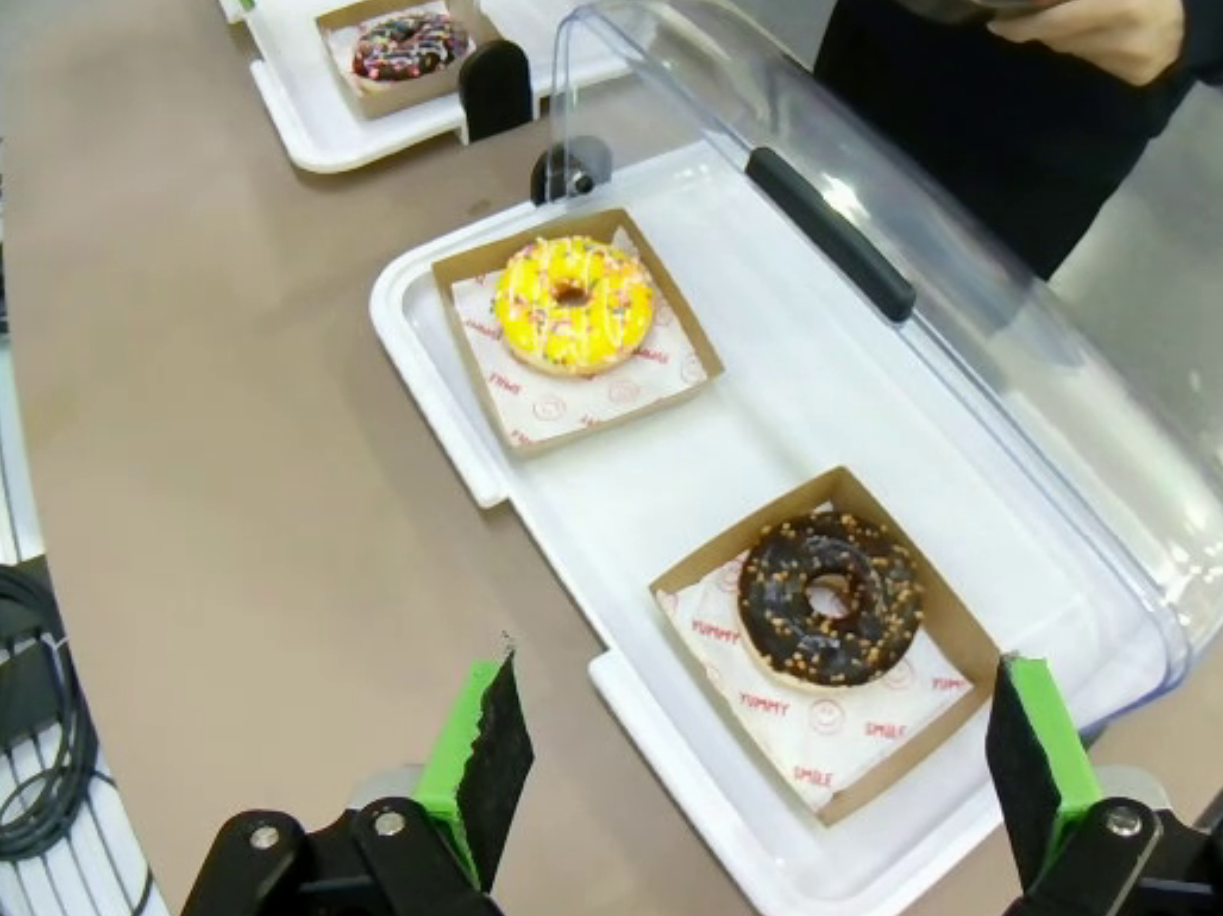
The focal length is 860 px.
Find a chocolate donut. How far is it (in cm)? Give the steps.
Pixel: (841, 550)
Endpoints: (821, 512), (837, 683)
Apparent span = √((837 - 821)² + (683 - 512)²) = 172 px
Physical span ≈ 8.8 cm
Distance = focal length · physical span / apparent span = 860 · 8.8 / 172 = 44.0 cm
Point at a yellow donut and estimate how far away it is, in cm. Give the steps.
Pixel: (572, 296)
Endpoints: (496, 305), (653, 305)
Apparent span = 653 - 496 = 157 px
Physical span ≈ 9.3 cm
Distance = focal length · physical span / apparent span = 860 · 9.3 / 157 = 50.9 cm
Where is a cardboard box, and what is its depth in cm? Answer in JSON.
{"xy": [952, 624], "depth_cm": 43.0}
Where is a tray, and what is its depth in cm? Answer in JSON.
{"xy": [845, 396], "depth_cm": 51.8}
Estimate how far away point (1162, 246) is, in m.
2.118
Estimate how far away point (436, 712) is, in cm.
39.4
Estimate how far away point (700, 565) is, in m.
0.428
